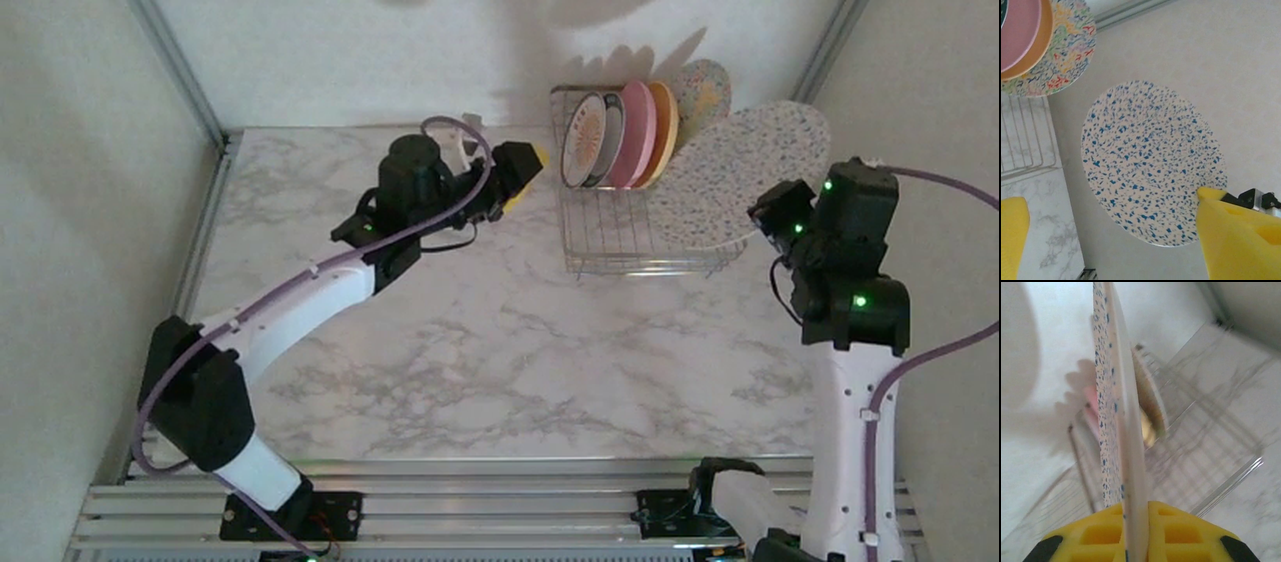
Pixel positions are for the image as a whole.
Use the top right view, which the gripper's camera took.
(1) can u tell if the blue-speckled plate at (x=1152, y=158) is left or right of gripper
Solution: right
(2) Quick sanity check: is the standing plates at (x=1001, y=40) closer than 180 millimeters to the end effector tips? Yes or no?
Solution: no
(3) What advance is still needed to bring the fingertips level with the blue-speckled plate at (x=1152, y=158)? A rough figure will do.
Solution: approximately 216 millimeters
